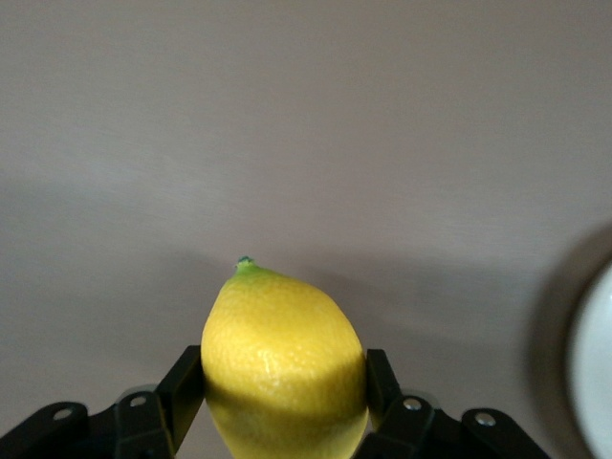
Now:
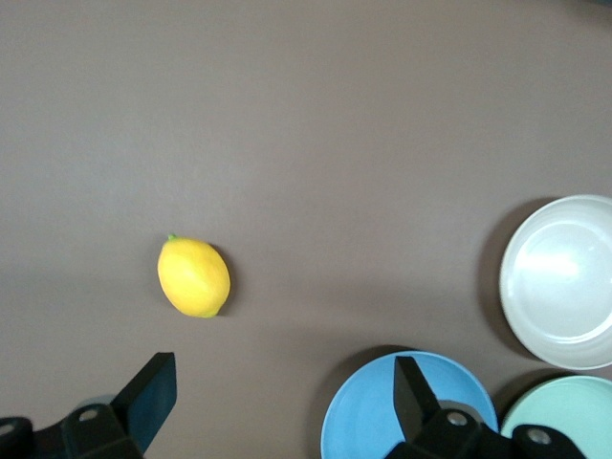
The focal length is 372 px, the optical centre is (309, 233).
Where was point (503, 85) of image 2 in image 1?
[576, 17]
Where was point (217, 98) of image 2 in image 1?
[64, 40]
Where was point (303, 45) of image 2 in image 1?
out of view
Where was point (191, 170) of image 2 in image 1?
[18, 168]
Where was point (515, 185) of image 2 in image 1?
[594, 193]
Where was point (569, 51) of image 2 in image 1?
out of view
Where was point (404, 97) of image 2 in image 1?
[401, 38]
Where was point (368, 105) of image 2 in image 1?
[336, 53]
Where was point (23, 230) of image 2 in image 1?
out of view
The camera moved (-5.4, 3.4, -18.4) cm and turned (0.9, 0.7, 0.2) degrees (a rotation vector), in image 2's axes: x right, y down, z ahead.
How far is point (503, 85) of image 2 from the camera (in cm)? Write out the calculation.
Match in image 1: (576, 17)
Lens distortion: small
Without the rotation = (576, 17) rotated by (-0.9, -0.7, -0.2) degrees = (566, 26)
Parallax in x = 566 - 503 = 63 px
Pixels from centre = 566 - 309 = 257 px
Depth = (focal length × move right - pixels from centre × move ahead) / parallax = (372 × (-5.4) - 257 × (-18.4)) / 63 = (-2008.8 - (-4728.8)) / 63 = 2720 / 63 = 43.2 cm
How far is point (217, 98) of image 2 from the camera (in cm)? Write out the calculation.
Match in image 1: (64, 40)
Lens distortion: small
Without the rotation = (64, 40) rotated by (-0.9, -0.7, -0.2) degrees = (59, 47)
Parallax in x = 59 - 217 = -158 px
Pixels from centre = 59 - 309 = -250 px
Depth = (focal length × move right - pixels from centre × move ahead) / parallax = (372 × (-5.4) - (-250) × (-18.4)) / (-158) = (-2008.8 - 4600) / (-158) = -6608.8 / (-158) = 41.8 cm
